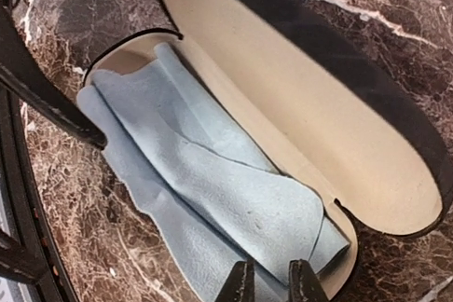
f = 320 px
(1) Must the jaws be moved left so they line up with the light blue cloth at 214,185? Return a boolean.
Solution: True
(2) What is the forward (approach-axis) distance from the jaw tips to the light blue cloth at 214,185? No need to be exact. Spell it out.
Solution: Four centimetres
